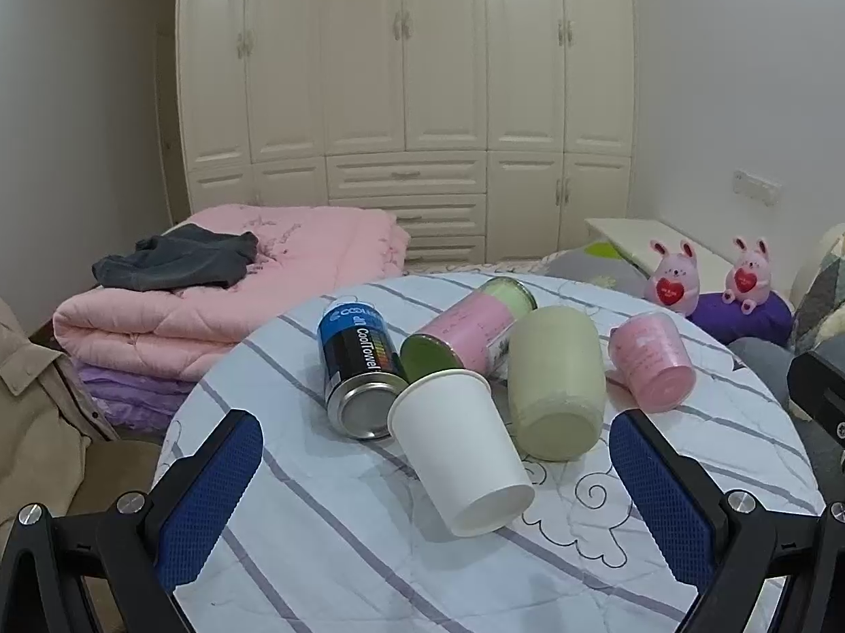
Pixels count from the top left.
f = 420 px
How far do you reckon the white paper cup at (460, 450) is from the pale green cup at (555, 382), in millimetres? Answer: About 84 millimetres
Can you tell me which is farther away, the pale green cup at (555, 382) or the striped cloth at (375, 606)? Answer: The pale green cup
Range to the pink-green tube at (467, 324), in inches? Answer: About 13.0 inches
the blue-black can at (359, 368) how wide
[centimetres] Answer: About 5.5 centimetres
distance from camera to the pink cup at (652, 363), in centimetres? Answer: About 29.4 centimetres
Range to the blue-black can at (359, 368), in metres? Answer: About 0.282 metres
